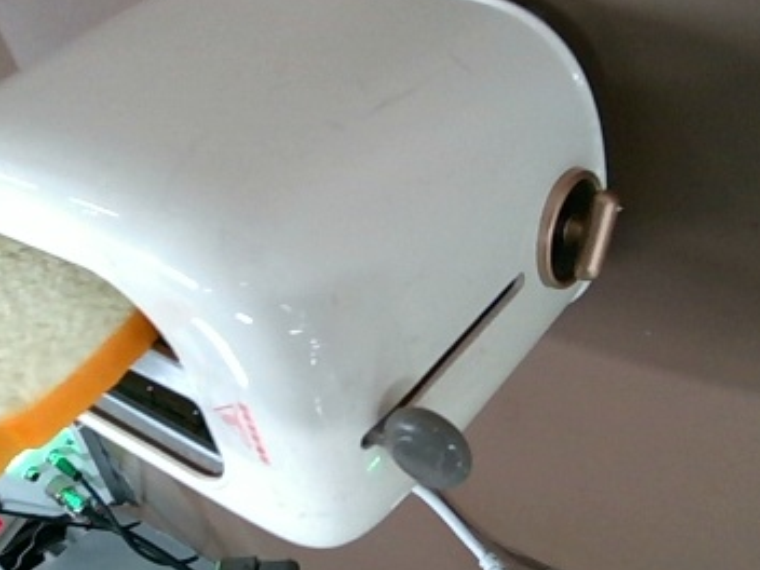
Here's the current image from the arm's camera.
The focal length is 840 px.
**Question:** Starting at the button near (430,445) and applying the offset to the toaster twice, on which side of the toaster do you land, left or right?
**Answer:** left

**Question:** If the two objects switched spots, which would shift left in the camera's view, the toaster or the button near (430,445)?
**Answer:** the button

